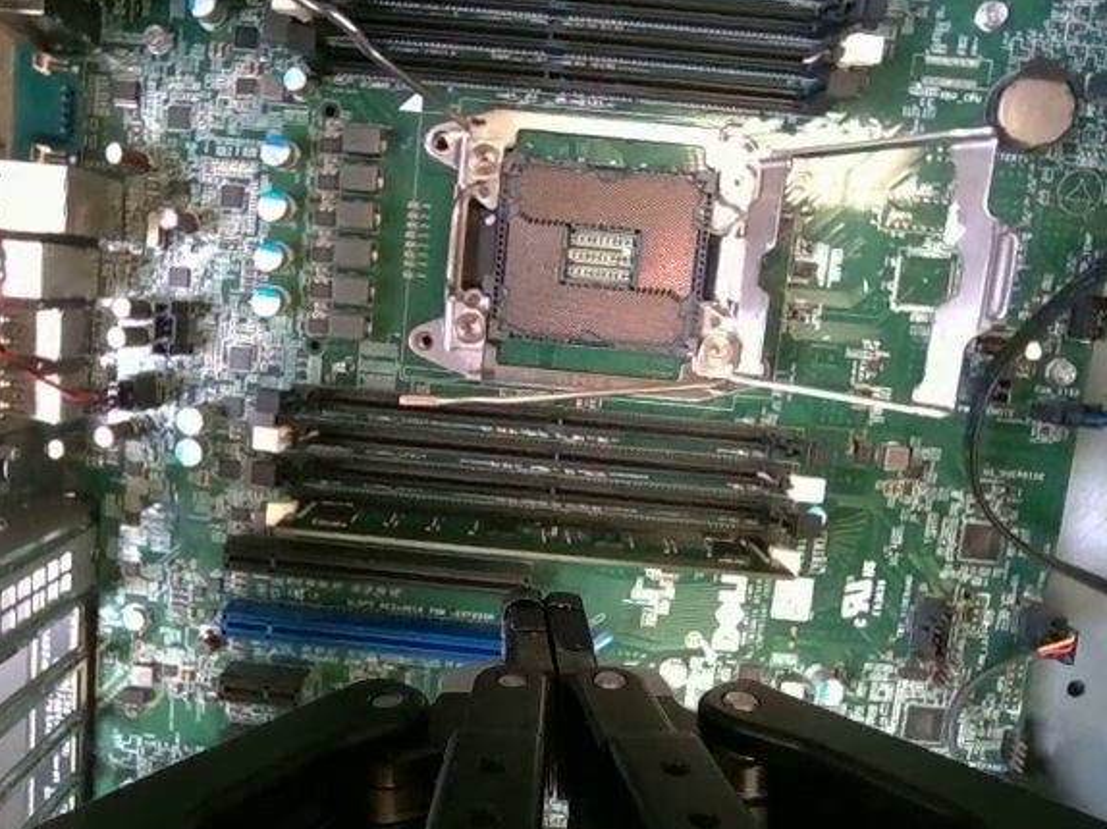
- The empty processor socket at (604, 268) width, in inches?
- ~2.2 inches
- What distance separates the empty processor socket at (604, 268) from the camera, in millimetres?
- ~213 millimetres
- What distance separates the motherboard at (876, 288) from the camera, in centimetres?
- ~21.3 centimetres
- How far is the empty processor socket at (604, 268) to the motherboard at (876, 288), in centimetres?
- ~7.7 centimetres
